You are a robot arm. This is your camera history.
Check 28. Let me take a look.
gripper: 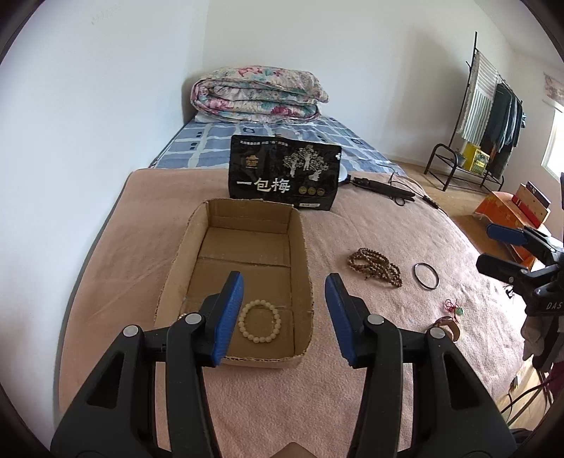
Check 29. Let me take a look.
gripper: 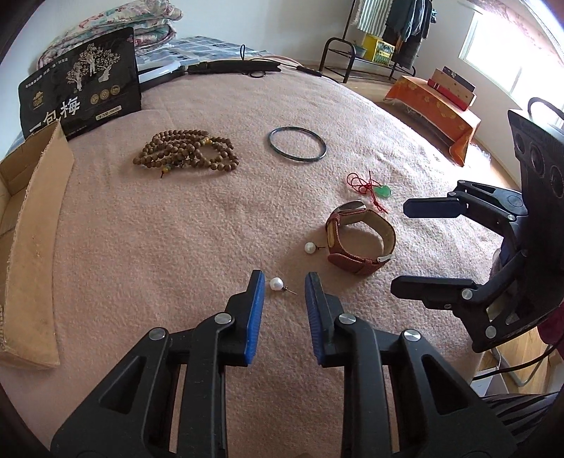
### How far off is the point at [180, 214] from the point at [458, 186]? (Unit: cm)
25.3cm

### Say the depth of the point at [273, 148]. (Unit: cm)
22.5cm

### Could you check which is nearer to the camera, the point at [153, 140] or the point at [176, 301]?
The point at [176, 301]

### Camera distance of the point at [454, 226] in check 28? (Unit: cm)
54.1cm

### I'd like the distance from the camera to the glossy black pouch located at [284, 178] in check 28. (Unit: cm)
45.3cm

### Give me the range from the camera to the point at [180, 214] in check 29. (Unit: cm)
16.2cm

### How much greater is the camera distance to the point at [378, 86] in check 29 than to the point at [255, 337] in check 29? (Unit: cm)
170.0cm

